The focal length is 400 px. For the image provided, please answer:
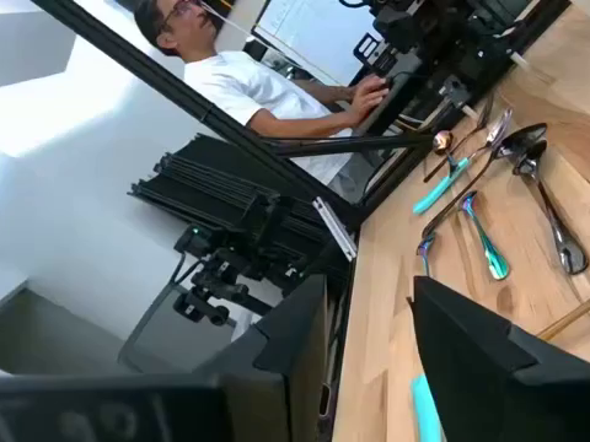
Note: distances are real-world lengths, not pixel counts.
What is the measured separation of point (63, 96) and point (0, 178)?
0.833 m

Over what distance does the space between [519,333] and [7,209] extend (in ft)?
11.272

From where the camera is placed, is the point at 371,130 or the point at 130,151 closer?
the point at 371,130

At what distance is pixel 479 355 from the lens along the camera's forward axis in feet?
0.206

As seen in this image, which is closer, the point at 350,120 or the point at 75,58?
the point at 350,120

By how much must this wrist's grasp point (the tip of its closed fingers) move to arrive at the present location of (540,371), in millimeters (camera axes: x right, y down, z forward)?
(13, 4, -53)

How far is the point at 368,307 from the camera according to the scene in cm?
56.1

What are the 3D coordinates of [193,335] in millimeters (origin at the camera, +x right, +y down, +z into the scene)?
(-444, 511, 1826)

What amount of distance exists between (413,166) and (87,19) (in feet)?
2.102

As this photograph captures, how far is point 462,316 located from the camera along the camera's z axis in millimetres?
75

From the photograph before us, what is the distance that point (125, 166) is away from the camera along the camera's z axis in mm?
3261

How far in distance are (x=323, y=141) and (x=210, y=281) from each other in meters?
0.350

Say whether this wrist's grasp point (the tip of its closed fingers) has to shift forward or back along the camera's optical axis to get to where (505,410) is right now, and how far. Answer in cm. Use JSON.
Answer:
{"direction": "back", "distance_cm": 5.2}

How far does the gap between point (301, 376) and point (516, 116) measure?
54.8cm

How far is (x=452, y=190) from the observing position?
0.539m

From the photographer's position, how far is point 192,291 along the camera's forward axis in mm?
829

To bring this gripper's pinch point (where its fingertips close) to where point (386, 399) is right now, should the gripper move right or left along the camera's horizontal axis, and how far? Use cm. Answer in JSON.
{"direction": "right", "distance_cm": 7.0}

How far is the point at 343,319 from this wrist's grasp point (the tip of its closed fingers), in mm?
522

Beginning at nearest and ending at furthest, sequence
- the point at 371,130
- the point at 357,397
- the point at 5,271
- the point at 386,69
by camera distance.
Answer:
the point at 357,397 → the point at 386,69 → the point at 371,130 → the point at 5,271

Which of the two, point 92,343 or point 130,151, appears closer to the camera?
point 92,343

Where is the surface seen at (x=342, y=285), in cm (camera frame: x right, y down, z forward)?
(8.7, 11.6, 71.1)

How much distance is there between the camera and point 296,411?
6.6cm

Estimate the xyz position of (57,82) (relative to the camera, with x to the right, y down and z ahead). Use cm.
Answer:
(-183.9, -107.9, 329.2)

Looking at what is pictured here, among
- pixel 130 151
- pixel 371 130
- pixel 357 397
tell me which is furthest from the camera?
pixel 130 151

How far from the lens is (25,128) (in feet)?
9.716

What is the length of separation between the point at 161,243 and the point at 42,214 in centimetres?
78.3

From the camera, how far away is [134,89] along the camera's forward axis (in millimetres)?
3567
